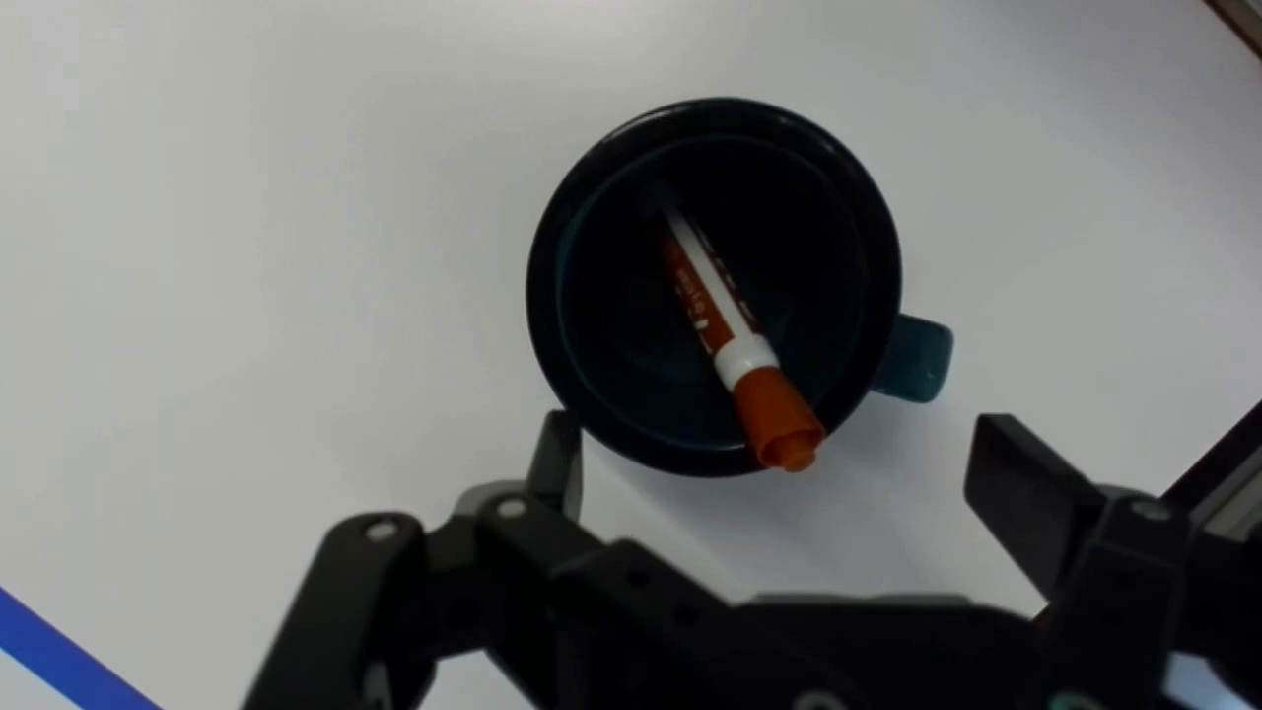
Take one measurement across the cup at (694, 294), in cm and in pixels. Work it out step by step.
Physical size ~ 10.1 cm
Endpoints: (537, 357), (890, 216)
Size in pixels = sqrt((890 - 537)**2 + (357 - 216)**2) = 380 px
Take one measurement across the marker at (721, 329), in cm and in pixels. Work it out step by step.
Physical size ~ 1.7 cm
Endpoints: (701, 342), (751, 312)
Size in pixels = sqrt((751 - 701)**2 + (342 - 312)**2) = 58 px
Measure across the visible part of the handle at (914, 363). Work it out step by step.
Physical size ~ 2.4 cm
Endpoints: (904, 399), (928, 321)
Size in pixels = sqrt((928 - 904)**2 + (399 - 321)**2) = 82 px
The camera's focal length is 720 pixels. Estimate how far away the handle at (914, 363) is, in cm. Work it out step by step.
Distance = focal length * physical size / size in pixels = 720 * 2.4 / 82 = 21.1 cm
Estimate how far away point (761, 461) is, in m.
0.187
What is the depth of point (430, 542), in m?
0.113
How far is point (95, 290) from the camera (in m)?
0.293
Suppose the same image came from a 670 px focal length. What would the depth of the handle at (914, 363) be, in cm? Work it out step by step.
Distance = focal length * physical size / size in pixels = 670 * 2.4 / 82 = 19.6 cm
